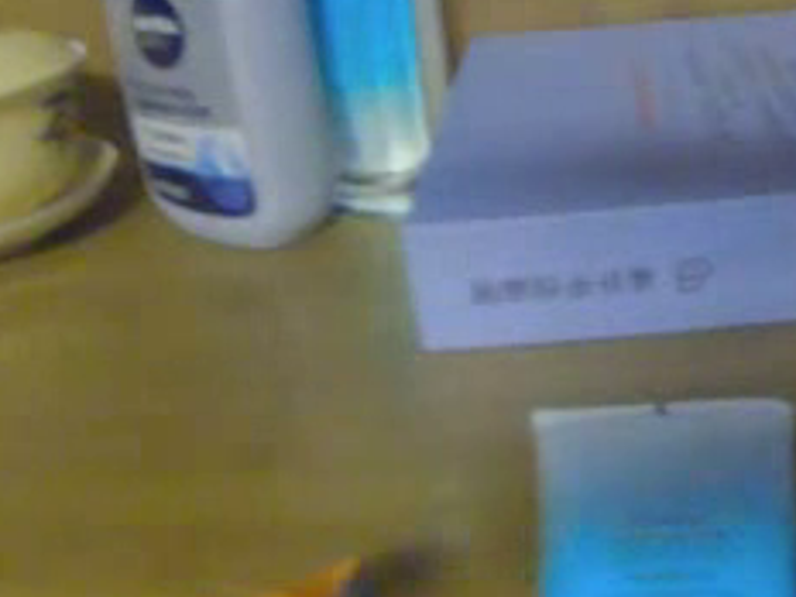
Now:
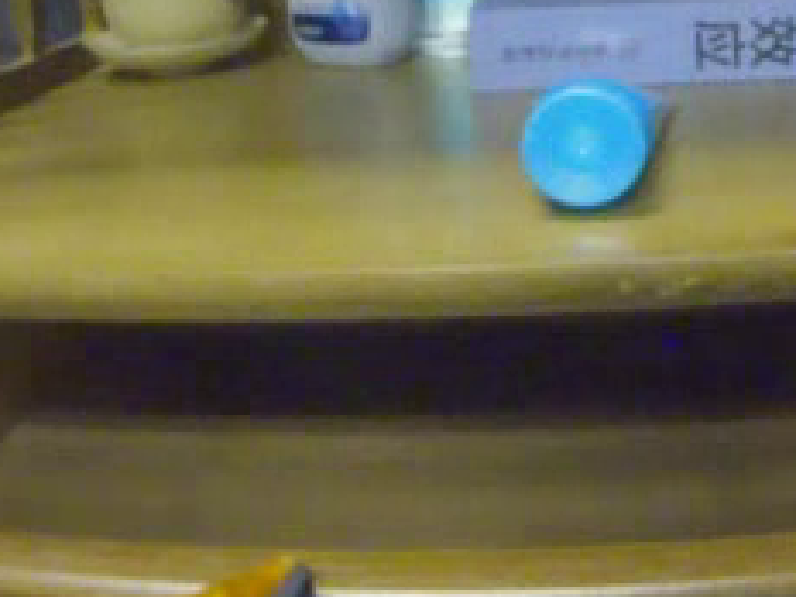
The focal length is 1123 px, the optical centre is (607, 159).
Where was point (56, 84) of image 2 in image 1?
out of view
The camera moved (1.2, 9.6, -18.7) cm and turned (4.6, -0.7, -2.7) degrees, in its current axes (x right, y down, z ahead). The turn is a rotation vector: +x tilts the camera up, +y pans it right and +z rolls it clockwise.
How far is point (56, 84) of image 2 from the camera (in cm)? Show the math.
Match in image 1: out of view, so can't triangulate
Estimated depth ≈ 48.6 cm
